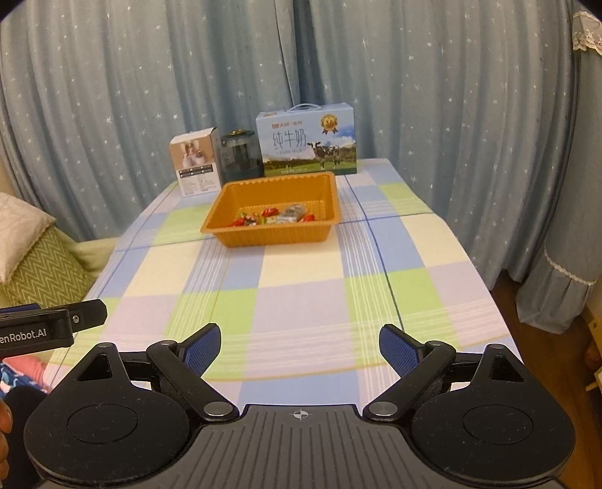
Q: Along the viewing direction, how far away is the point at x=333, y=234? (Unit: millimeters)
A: 577mm
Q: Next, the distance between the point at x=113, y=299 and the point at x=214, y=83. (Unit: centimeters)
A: 77.4cm
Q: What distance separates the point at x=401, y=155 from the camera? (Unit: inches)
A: 38.0in
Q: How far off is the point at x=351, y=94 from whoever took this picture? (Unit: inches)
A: 33.0in
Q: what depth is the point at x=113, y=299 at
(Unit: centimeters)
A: 48.5cm
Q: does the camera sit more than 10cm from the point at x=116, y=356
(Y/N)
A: N
